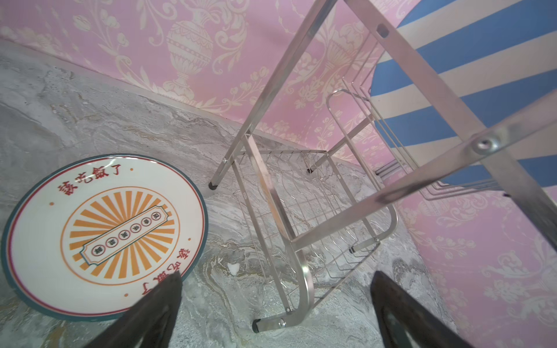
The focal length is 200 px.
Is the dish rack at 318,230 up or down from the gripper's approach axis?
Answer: Down.
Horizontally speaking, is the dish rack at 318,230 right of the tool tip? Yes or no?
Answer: Yes.
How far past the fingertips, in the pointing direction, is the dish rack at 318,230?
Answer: 85 millimetres.
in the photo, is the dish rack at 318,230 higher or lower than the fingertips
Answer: Higher.
